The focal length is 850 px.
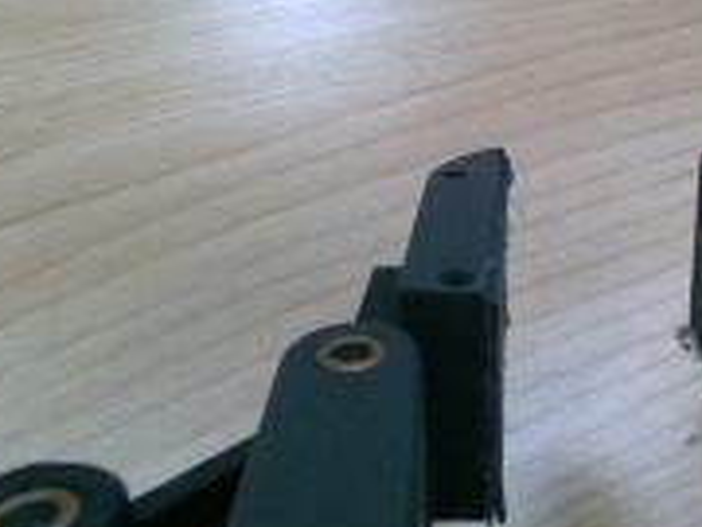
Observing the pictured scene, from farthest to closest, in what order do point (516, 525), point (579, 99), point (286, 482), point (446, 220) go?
point (579, 99) > point (516, 525) > point (446, 220) > point (286, 482)

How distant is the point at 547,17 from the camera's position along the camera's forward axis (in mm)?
178

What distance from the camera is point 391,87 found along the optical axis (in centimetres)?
16.4

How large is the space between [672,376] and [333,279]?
56 millimetres

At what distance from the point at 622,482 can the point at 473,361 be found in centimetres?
5.8

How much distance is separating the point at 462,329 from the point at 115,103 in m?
0.10

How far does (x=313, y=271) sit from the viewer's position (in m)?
0.14

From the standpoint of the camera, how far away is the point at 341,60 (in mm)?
168

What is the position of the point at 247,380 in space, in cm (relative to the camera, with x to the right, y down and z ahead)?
(-1.4, 1.7, 12.9)

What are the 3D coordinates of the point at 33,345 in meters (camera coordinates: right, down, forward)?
(-0.044, 0.011, 0.132)

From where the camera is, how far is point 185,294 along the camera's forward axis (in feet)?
0.45

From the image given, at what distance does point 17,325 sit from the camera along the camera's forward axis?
0.440 ft

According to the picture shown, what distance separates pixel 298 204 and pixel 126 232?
27 mm

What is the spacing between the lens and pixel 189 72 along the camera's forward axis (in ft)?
0.54

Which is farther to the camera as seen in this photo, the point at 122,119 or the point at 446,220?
the point at 122,119

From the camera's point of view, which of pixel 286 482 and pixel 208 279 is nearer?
pixel 286 482

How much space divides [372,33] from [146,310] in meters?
0.07

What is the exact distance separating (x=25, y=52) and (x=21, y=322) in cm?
5.8

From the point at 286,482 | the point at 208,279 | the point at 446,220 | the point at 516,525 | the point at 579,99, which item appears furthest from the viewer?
the point at 579,99

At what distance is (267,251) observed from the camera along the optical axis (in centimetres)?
14.2

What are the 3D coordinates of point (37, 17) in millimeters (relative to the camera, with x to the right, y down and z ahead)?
(-58, -47, 172)

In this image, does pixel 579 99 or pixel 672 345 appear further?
pixel 579 99

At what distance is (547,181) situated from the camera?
152 mm
